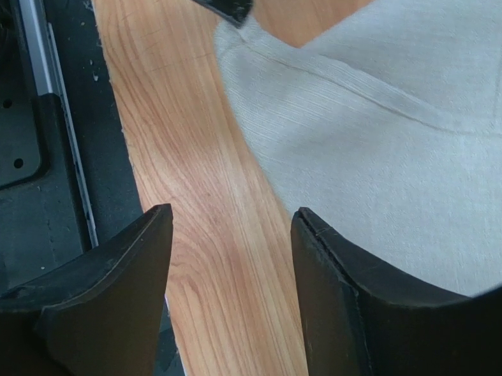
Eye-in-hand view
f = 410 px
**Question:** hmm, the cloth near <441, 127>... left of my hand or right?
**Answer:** right

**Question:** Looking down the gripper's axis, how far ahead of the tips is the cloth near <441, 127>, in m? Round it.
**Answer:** around 0.08 m

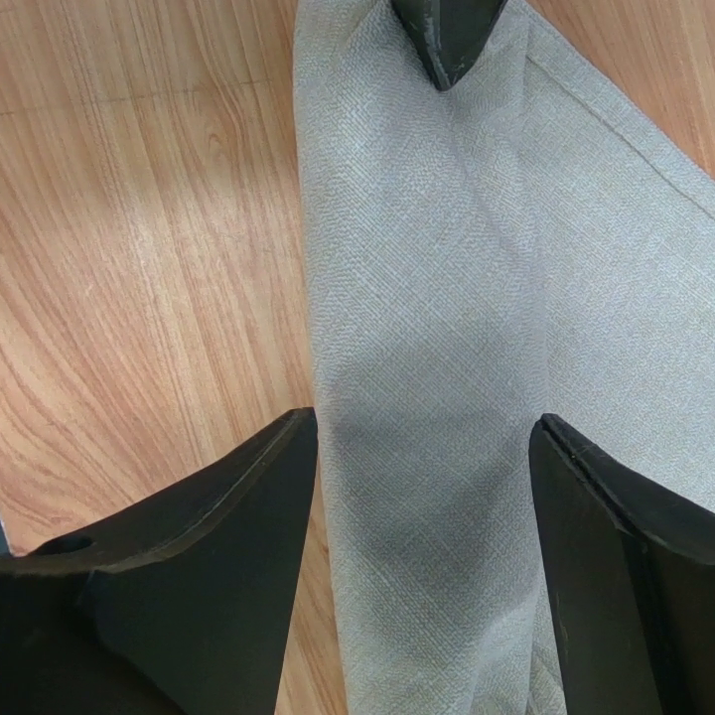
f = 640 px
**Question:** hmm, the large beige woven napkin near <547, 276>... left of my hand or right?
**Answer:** right

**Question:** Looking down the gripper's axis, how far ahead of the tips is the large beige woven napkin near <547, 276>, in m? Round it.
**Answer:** around 0.06 m

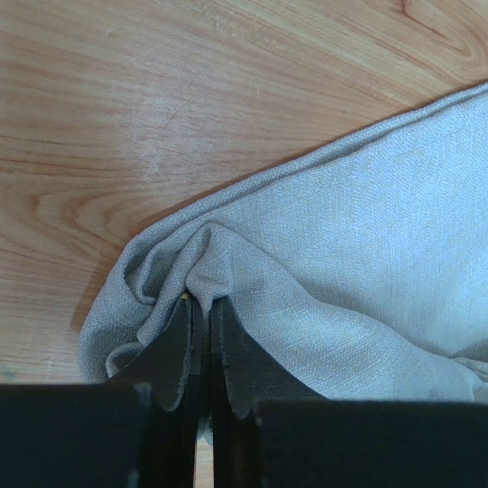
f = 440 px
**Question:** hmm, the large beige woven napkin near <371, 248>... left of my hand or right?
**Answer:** right

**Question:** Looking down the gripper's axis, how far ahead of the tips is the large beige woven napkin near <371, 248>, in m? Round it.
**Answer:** around 0.03 m

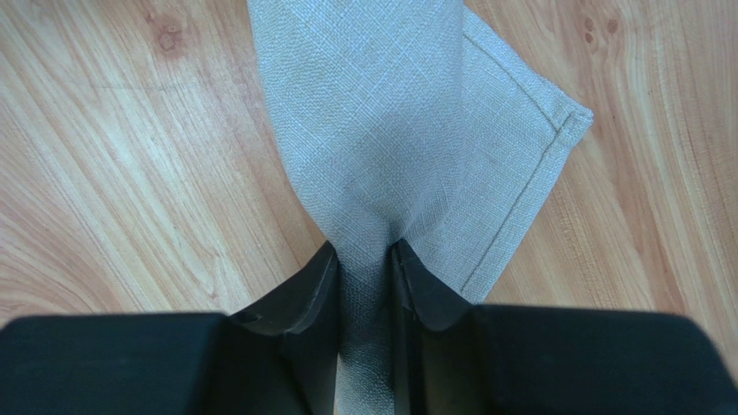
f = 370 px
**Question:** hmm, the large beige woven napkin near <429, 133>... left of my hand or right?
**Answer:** right

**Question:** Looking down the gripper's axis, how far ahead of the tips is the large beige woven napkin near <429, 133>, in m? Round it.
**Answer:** around 0.02 m

